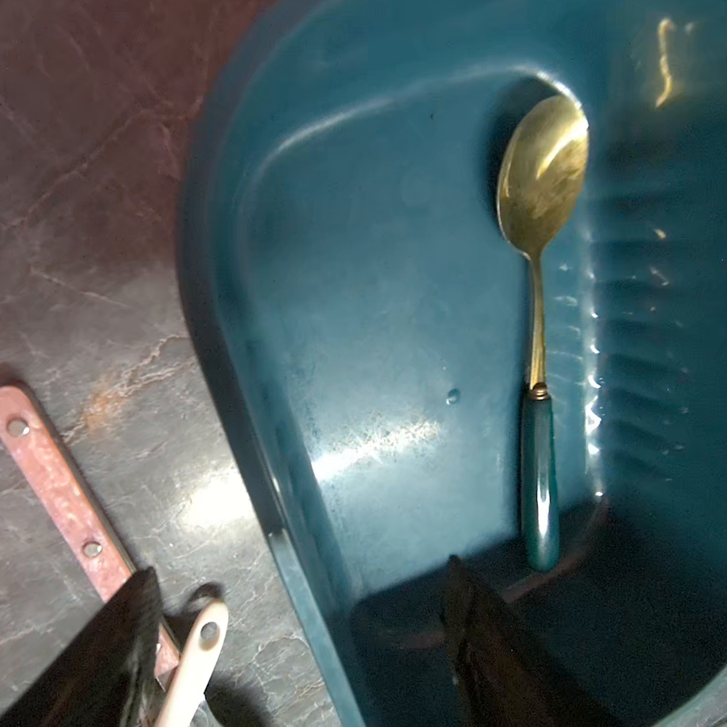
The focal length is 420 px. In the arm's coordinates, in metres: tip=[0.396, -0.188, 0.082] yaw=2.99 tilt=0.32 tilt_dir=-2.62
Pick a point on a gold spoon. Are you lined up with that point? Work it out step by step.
Gold spoon: at (541, 174)
Where the gripper would land: (258, 446)
Error right in the picture ≈ 0.097 m
Error up in the picture ≈ 0.091 m
Picture right, in the arm's axes = (cos(yaw), sin(yaw)) = (cos(2.99), sin(2.99)) = (-0.989, 0.151)
Picture up, in the arm's axes = (-sin(yaw), cos(yaw)) = (-0.151, -0.989)
Move = error right × picture right + error up × picture up = 0.097 × (-0.989, 0.151) + 0.091 × (-0.151, -0.989) = (-0.110, -0.075) m
Goal = tip + move = (0.396, -0.188) + (-0.110, -0.075) = (0.286, -0.263) m
Length of the move = √((-0.110)² + (-0.075)²) = 0.133 m
Lined up (within 0.02 m)? 0.133 ≥ 0.02, so no
